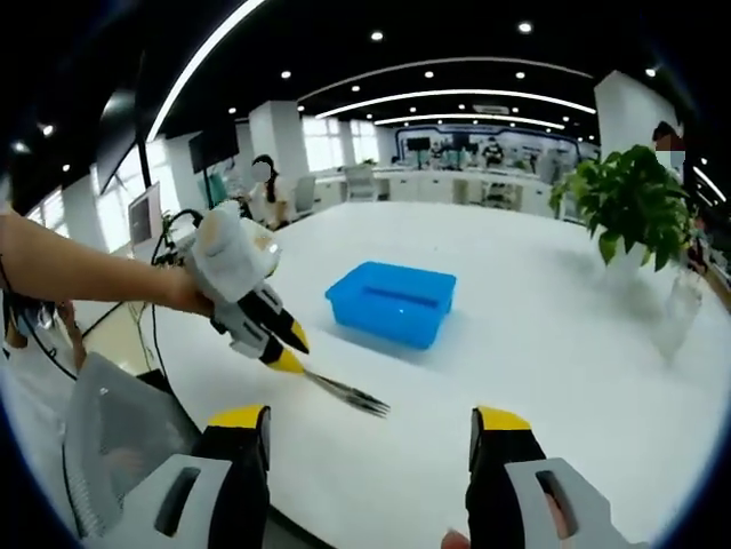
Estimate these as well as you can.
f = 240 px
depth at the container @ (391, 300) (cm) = 40.0
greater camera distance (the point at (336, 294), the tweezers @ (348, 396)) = point at (336, 294)
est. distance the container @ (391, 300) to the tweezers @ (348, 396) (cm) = 18.9
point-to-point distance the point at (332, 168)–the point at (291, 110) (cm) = 205.1
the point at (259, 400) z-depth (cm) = 25.3
